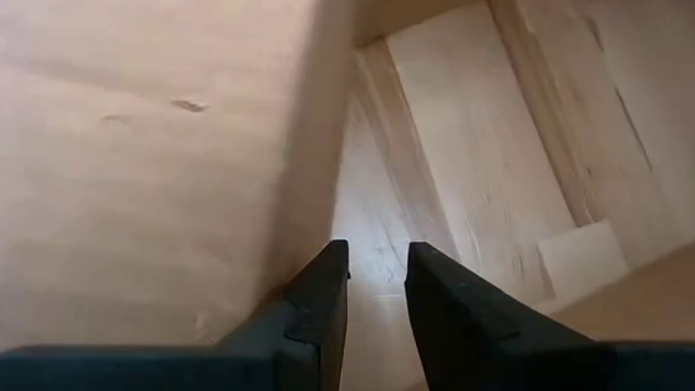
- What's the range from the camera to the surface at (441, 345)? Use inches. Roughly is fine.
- roughly 3 in
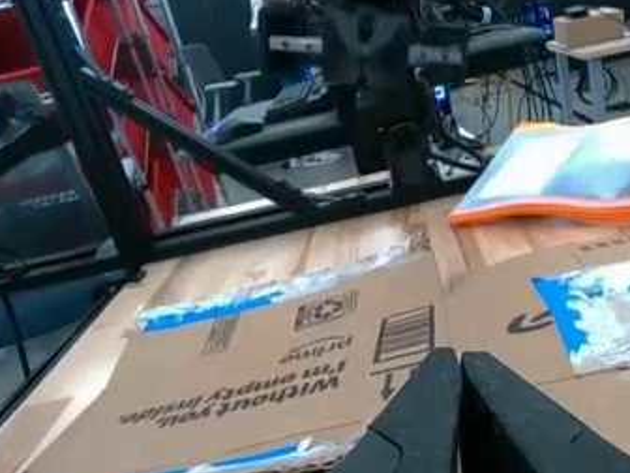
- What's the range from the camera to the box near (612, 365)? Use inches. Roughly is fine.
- roughly 11 in
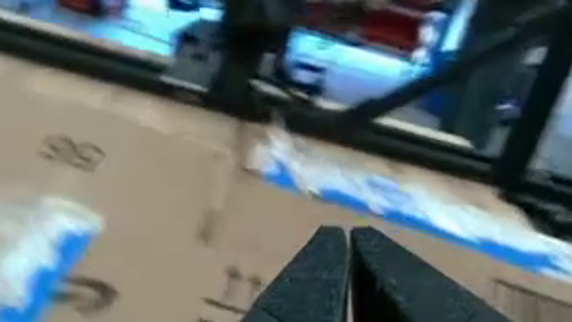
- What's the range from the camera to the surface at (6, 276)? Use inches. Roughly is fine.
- roughly 15 in
